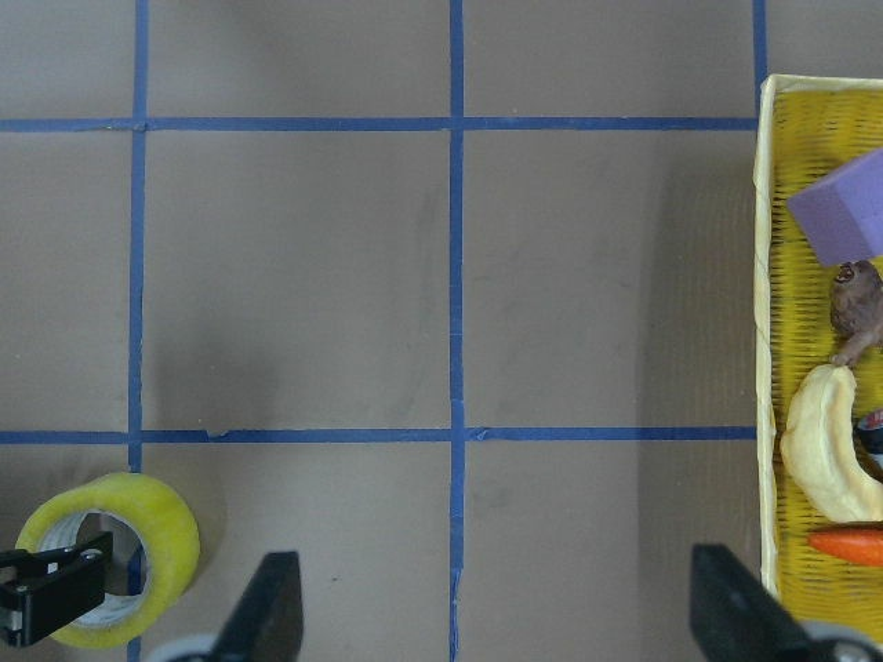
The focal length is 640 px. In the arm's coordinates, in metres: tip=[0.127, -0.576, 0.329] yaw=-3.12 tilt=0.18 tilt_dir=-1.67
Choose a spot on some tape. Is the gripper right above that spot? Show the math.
Tape: at (142, 502)
Where the gripper would land: (455, 442)
Error right in the picture ~ -0.219 m
Error up in the picture ~ -0.033 m
Picture right, in the arm's axes = (cos(yaw), sin(yaw)) = (cos(-3.12), sin(-3.12)) = (-1.000, -0.022)
Picture up, in the arm's axes = (-sin(yaw), cos(yaw)) = (0.022, -1.000)
Move = error right * picture right + error up * picture up = -0.219 * (-1.000, -0.022) + (-0.033) * (0.022, -1.000) = (0.218, 0.038) m
New position = tip + move = (0.127, -0.576) + (0.218, 0.038) = (0.345, -0.538) m
Distance to move = sqrt(0.218**2 + 0.038**2) = 0.221 m
Lined up (within 0.02 m)? 0.221 >= 0.02, so no
